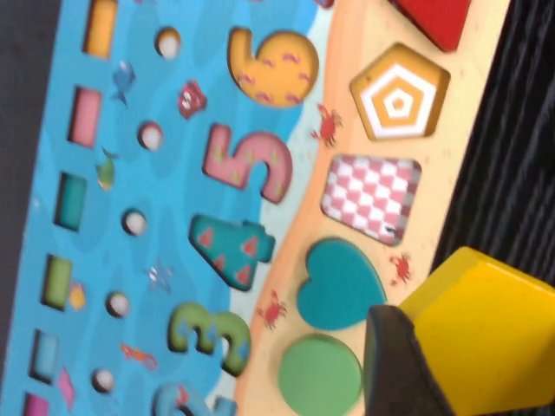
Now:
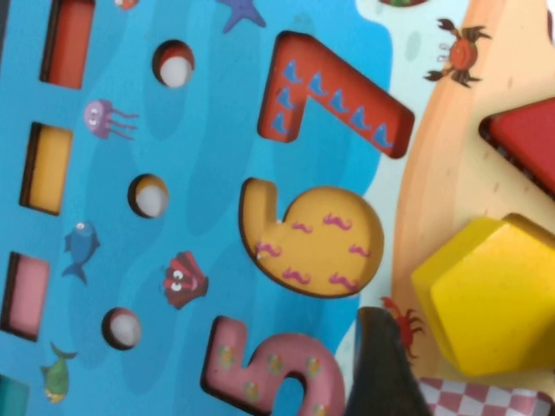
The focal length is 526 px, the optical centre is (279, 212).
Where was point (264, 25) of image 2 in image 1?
out of view
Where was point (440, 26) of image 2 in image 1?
out of view
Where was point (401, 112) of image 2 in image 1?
out of view
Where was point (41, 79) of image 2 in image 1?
out of view
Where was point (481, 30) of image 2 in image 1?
out of view
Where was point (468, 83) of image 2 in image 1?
out of view
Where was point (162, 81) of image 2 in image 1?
out of view
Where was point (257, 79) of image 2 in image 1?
out of view
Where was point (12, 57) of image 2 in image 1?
out of view
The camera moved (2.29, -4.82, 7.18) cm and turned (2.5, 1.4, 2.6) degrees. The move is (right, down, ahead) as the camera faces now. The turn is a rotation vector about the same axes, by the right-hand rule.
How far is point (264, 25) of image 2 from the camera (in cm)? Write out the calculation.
In image 1: out of view, so can't triangulate
Estimated depth ≈ 12.9 cm
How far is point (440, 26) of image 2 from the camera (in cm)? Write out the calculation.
In image 1: out of view, so can't triangulate
Estimated depth ≈ 12.2 cm
